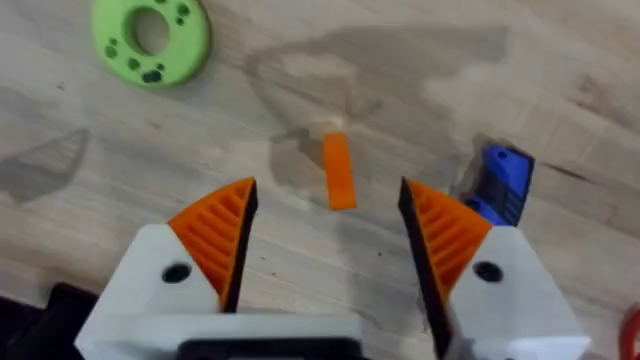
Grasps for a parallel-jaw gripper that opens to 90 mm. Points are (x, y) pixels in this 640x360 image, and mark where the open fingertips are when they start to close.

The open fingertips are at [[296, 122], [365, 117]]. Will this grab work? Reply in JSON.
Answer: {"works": false, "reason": "misses"}

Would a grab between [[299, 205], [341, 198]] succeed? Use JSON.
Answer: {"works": false, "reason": "finger_hits_object"}

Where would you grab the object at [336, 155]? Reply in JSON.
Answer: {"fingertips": [[312, 172], [363, 170]]}

